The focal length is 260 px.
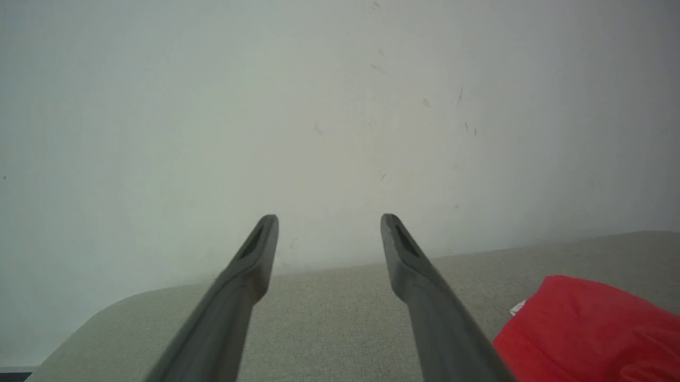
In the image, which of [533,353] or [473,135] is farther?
[473,135]

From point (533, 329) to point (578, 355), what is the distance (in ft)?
0.122

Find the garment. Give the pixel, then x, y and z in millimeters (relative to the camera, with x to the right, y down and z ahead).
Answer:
(589, 329), at (205, 118, 198)

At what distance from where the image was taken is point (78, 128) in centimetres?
44.0

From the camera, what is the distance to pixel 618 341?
0.180m

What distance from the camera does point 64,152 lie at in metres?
0.451

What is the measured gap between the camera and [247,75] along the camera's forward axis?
17.06 inches

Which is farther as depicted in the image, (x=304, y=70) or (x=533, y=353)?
(x=304, y=70)

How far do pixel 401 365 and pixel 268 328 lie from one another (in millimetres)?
170

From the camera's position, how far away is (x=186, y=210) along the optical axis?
0.513 metres

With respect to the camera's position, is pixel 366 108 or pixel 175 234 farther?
pixel 175 234

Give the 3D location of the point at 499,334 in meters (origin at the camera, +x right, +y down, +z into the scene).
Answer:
(0.156, 0.145, 0.244)

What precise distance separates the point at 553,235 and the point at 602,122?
278mm

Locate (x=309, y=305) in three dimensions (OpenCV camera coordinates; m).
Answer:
(-0.040, 0.166, 0.356)

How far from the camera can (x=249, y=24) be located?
1.340 ft

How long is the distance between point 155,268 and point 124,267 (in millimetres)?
66

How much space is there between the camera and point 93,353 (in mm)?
322

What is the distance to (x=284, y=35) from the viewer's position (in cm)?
41.7
